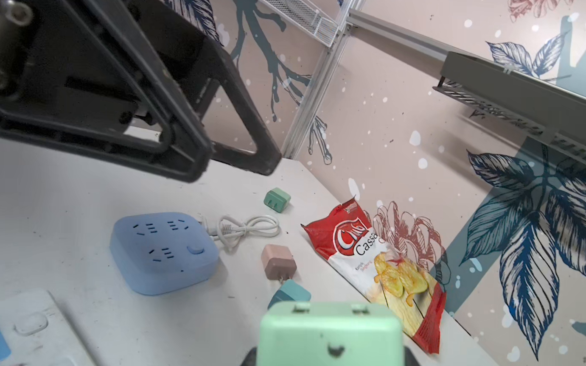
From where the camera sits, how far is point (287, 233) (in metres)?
0.532

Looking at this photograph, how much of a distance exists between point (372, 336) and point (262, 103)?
81.1 cm

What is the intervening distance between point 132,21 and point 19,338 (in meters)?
0.231

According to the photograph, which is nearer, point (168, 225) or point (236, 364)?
point (236, 364)

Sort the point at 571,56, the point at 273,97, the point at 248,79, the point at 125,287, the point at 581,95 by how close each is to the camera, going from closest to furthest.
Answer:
the point at 125,287 < the point at 581,95 < the point at 571,56 < the point at 248,79 < the point at 273,97

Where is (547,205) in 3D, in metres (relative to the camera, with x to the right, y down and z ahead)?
(0.460, 0.036, 0.459)

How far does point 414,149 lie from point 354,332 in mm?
659

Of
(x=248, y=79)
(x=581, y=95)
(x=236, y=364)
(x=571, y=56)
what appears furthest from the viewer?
(x=248, y=79)

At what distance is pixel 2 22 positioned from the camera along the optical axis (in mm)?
100

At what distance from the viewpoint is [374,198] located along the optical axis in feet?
2.376

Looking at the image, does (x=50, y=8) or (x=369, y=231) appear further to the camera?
(x=369, y=231)

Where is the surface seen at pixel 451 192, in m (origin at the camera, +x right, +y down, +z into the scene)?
(0.348, 0.019, 0.584)

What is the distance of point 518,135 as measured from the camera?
50.4 centimetres

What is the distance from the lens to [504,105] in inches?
15.44

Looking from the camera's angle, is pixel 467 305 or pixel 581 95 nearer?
pixel 581 95

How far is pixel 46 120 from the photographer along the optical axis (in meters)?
0.110

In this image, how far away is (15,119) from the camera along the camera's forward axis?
0.348 ft

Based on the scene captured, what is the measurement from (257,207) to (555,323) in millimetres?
569

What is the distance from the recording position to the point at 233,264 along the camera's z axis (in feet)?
1.336

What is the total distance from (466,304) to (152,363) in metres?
0.556

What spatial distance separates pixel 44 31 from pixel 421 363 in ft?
1.595

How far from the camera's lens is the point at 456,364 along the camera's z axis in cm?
41.4

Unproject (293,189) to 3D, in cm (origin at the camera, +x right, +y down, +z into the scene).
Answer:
(0.5, 1.6, 70.3)
